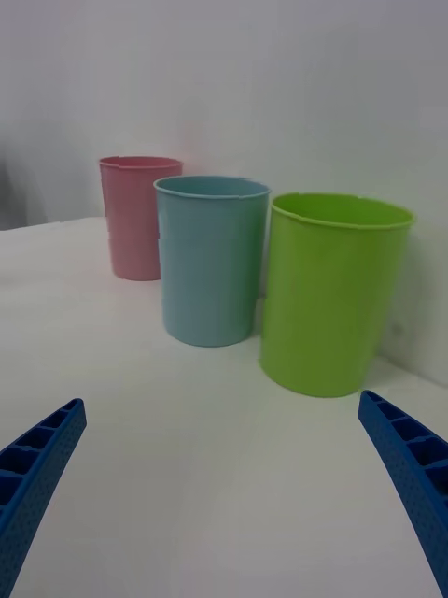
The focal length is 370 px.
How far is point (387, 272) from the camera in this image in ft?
1.282

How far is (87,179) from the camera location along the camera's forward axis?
116.8cm

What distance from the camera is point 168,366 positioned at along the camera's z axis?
50.2cm

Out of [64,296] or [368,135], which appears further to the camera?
[64,296]

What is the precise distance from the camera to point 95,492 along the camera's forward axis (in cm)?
33.2

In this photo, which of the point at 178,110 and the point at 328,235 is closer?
the point at 328,235

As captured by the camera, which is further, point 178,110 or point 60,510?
point 178,110

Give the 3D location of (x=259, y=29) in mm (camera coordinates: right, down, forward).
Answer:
(60, -413, 550)

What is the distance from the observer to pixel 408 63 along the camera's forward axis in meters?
0.413

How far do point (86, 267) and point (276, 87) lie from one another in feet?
1.679

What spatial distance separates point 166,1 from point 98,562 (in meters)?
0.869

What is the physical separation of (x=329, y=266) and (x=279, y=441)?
0.194 m

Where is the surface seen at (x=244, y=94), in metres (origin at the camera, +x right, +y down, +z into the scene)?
(0.040, -0.344, 0.605)

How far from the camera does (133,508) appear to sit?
0.320 metres

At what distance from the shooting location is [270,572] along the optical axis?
11.02 inches

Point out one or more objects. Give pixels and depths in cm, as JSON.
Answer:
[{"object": "lime green bin", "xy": [332, 295], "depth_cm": 39.4}, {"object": "light blue bin", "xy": [210, 263], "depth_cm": 48.8}, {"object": "pink bin", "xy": [136, 220], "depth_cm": 69.2}]

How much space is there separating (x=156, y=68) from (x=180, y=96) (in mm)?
102

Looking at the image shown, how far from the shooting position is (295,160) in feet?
1.850
